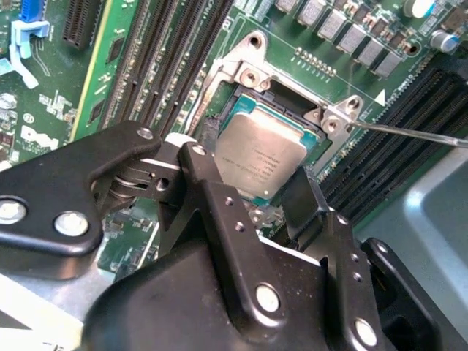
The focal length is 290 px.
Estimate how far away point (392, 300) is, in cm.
9.9
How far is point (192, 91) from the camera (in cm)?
13.6
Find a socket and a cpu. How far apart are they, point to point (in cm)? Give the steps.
Socket: pixel (281, 95), depth ~ 13.5 cm
Cpu: pixel (263, 151), depth ~ 14.5 cm
Offset in the image plane ~ 2.6 cm
Depth offset = 14.5 - 13.5 = 1.0 cm
Total distance = sqrt(offset in the image plane**2 + depth offset**2) = sqrt(2.6**2 + 1.0**2) = 2.8 cm
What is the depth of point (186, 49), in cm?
12.5
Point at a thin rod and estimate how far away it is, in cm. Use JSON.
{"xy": [409, 134], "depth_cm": 10.8}
